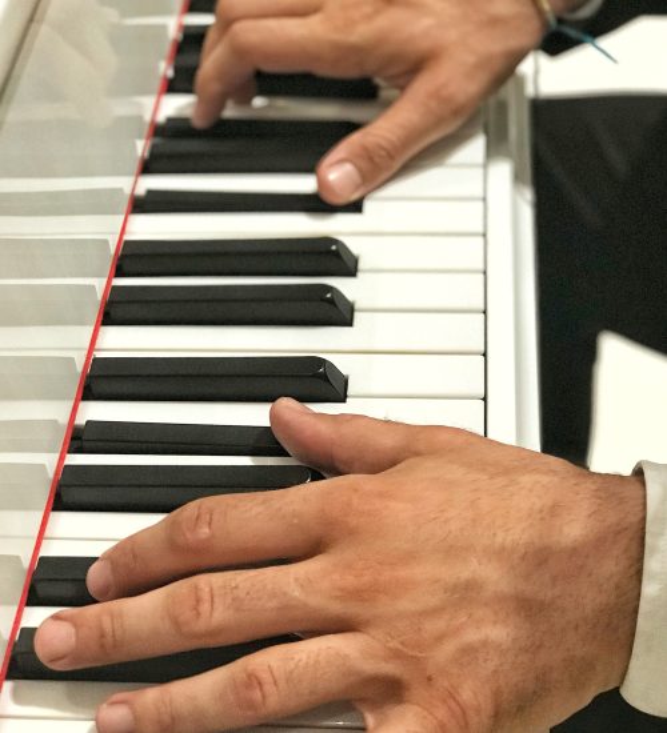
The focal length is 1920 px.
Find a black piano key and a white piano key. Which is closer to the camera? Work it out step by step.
Black piano key: at (134, 668), depth ≈ 62.2 cm
White piano key: at (260, 411), depth ≈ 68.8 cm
Comparison: 62.2 < 68.8
Closer to the camera: black piano key
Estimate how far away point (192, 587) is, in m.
0.62
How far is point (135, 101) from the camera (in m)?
0.78
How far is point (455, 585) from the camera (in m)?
0.62
